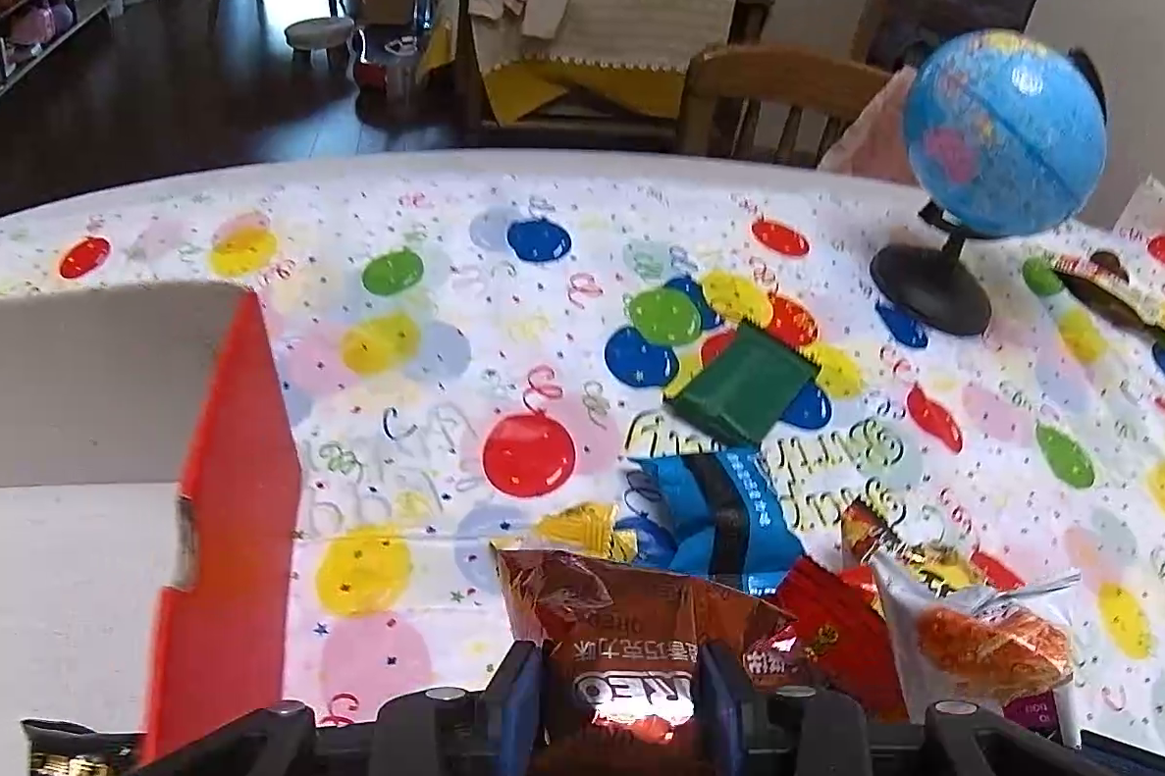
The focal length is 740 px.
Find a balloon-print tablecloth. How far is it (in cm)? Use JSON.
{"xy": [450, 299], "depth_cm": 40.2}
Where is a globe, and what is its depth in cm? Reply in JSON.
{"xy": [989, 153], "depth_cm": 35.3}
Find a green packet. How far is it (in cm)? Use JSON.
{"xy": [746, 393], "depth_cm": 37.8}
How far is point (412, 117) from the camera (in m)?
2.06
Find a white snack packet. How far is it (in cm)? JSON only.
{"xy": [981, 643], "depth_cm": 15.6}
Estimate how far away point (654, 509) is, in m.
0.33
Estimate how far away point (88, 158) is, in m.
1.80
